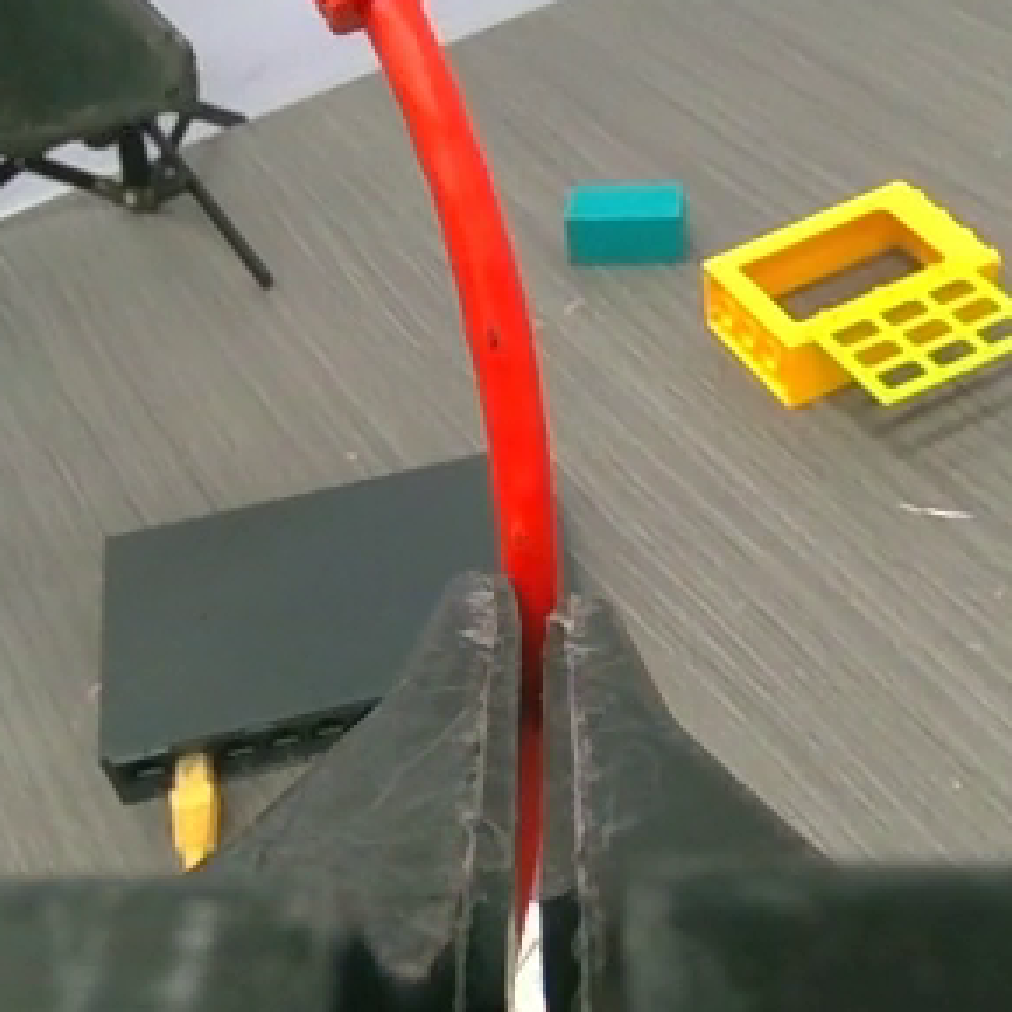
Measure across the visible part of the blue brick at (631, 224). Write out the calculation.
Real size ≈ 5.1 cm
Opposite edges: (565, 224), (684, 224)
Size in the image = 684 − 565 = 119 px
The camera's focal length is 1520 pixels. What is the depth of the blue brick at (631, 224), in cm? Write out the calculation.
Depth = focal length × real size ÷ size in the image = 1520 × 5.1 ÷ 119 = 65.1 cm
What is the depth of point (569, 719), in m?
0.108
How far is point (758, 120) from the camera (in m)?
0.729
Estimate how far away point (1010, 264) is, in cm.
62.8
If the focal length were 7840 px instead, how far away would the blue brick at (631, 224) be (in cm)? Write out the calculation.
Depth = focal length × real size ÷ size in the image = 7840 × 5.1 ÷ 119 = 336.0 cm
